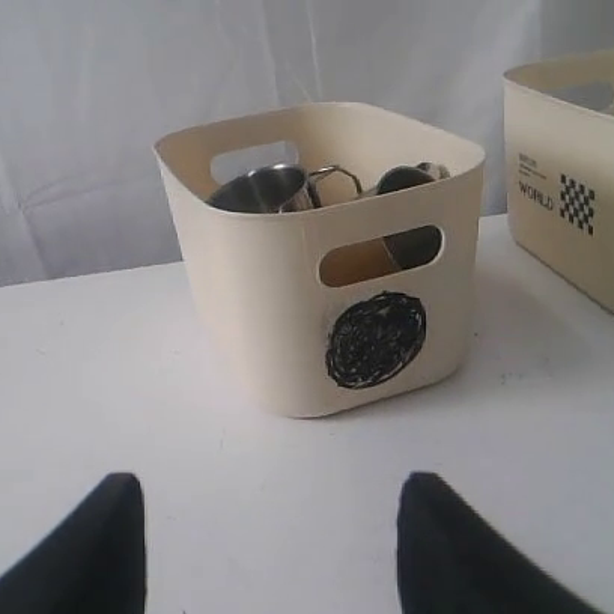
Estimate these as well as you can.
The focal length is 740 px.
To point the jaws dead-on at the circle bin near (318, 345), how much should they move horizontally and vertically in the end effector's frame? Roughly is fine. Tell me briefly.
Shift 3 cm to the right and 9 cm down.
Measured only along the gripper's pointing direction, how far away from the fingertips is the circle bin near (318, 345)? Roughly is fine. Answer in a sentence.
The approach-axis offset between the TCP and the circle bin near (318, 345) is 30 cm.
